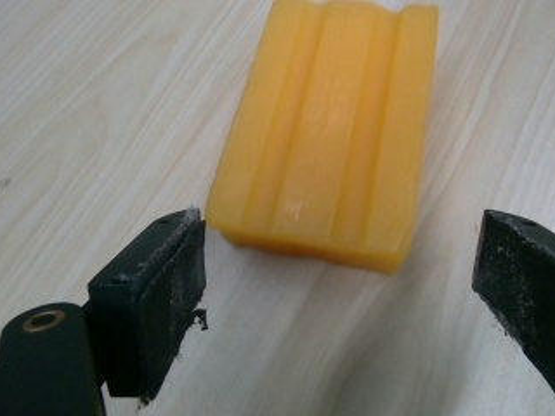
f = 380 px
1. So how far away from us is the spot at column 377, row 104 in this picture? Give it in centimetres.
13.4 centimetres
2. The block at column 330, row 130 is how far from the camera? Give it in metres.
0.133 metres
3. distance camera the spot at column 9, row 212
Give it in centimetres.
18.5 centimetres
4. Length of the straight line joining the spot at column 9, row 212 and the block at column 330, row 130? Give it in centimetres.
15.6 centimetres
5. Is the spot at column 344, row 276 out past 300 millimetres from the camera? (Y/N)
N
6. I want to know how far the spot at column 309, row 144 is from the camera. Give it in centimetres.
13.2 centimetres
